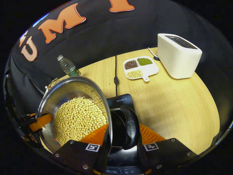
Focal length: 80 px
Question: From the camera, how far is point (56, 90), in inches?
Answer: That's 8.2 inches.

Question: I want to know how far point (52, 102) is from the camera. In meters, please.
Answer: Roughly 0.206 meters from the viewpoint.

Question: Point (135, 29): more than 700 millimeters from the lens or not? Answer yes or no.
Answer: No.

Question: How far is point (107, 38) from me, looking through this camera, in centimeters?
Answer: About 41.1 centimeters from the camera.

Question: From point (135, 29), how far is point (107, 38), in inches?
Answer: 7.3 inches

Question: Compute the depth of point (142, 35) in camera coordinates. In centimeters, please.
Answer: 39.8 centimeters or so.

